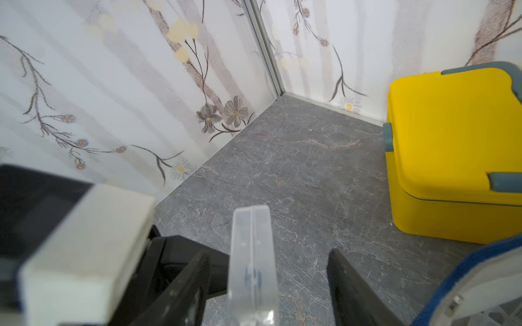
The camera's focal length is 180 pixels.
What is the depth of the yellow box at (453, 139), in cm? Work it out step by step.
True span ≈ 24.4 cm
Edges: (453, 69), (453, 239)
Apparent span = 239 - 69 = 170 px
Depth = focal length × true span / apparent span = 180 × 24.4 / 170 = 25.8 cm
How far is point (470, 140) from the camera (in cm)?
22.3
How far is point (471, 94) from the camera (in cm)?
25.7
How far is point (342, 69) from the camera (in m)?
0.501
